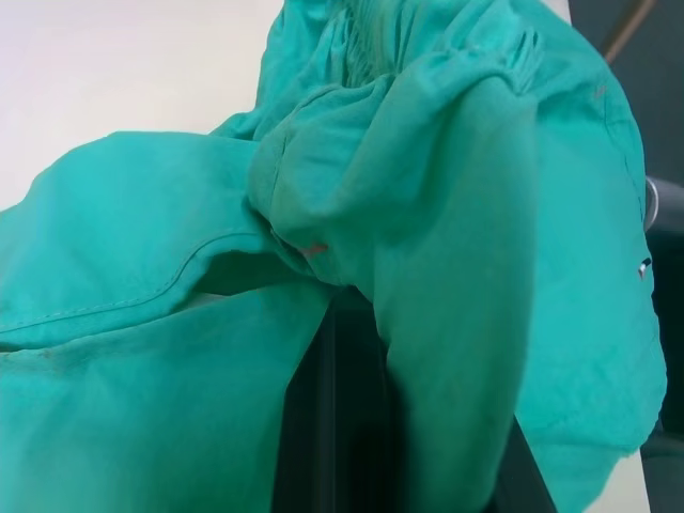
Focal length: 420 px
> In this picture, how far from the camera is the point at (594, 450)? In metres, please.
0.086
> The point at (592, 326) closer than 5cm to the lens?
no
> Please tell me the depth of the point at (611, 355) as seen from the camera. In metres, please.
0.086
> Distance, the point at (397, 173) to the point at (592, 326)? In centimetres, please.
5.4
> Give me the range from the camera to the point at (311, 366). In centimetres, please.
6.4
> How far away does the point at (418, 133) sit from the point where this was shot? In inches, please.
2.4
